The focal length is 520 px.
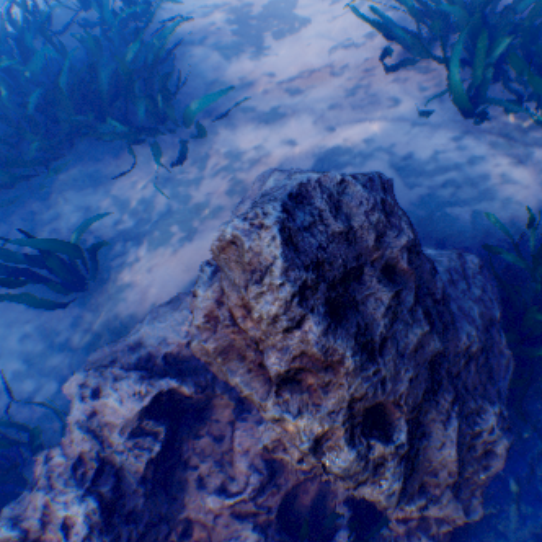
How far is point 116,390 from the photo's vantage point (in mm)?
3719

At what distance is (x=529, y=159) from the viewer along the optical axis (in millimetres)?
4686

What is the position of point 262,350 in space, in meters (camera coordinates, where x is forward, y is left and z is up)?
(2.60, 0.03, -0.38)

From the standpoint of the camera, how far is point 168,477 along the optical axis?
12.8ft

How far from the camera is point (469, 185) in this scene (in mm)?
4656

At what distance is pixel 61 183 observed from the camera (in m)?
6.31

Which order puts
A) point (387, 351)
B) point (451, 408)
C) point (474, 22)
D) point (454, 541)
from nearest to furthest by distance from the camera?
point (387, 351) < point (451, 408) < point (454, 541) < point (474, 22)

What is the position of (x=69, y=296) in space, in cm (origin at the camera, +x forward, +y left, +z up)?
(581, 207, -24)

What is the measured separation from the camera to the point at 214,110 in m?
6.44

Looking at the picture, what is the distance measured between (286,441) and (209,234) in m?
2.75

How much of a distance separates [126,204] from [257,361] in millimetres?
3783

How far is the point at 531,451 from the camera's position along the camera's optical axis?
376 centimetres

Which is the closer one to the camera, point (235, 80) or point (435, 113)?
point (435, 113)

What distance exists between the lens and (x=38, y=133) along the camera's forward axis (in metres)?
6.27

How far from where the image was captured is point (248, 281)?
8.15 ft

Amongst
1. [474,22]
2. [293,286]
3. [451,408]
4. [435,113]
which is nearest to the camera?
[293,286]

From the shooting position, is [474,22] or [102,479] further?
[474,22]

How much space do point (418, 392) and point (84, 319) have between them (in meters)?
3.92

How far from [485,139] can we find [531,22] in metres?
1.30

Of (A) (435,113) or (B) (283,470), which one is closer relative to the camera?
(B) (283,470)

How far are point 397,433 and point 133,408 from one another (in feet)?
5.84

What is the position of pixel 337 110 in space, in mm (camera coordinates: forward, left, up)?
(5712, -768, 1824)

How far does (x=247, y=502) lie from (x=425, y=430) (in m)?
1.42
